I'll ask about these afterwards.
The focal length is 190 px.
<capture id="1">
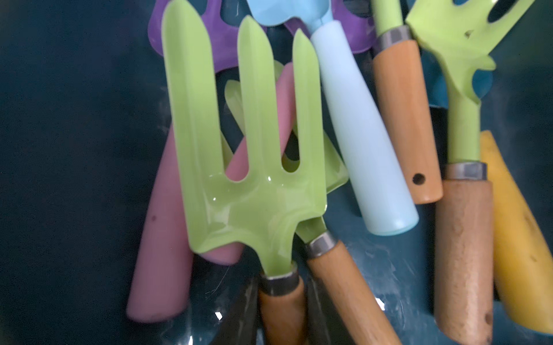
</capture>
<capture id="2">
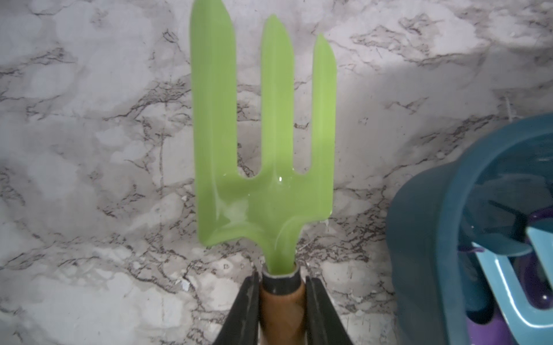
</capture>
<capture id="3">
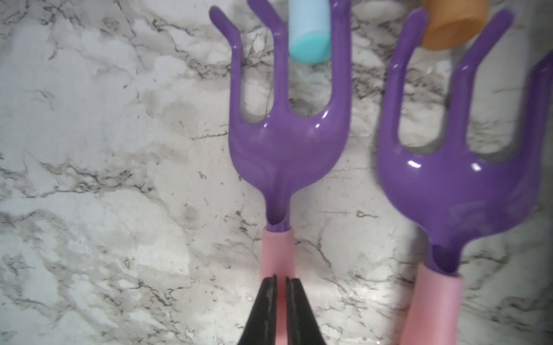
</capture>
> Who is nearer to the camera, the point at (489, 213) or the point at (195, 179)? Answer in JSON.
{"answer": "point at (489, 213)"}
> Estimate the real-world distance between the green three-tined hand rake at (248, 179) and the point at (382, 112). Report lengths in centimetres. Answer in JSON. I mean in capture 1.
{"answer_cm": 8.5}
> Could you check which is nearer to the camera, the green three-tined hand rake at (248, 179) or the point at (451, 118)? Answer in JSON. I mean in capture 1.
{"answer": "green three-tined hand rake at (248, 179)"}
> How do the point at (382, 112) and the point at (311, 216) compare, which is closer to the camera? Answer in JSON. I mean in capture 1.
{"answer": "point at (311, 216)"}
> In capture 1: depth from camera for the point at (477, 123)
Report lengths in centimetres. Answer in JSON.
{"answer_cm": 10.0}
